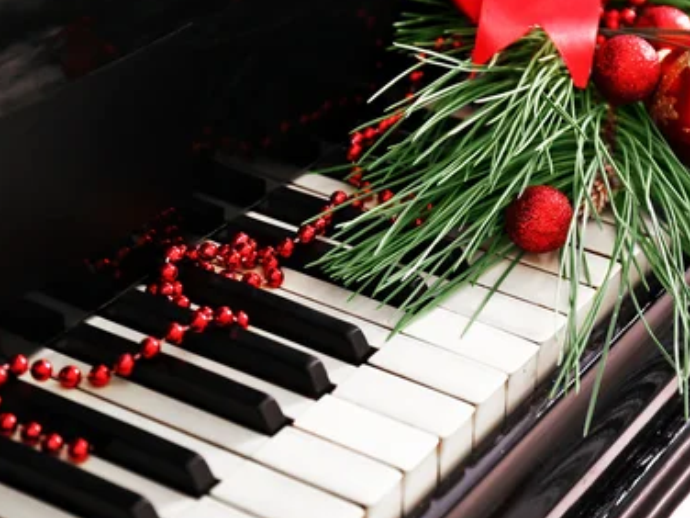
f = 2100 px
> Length of the black piano key seen at (178, 381) (longest side) in centimetres?
~8.8 centimeters.
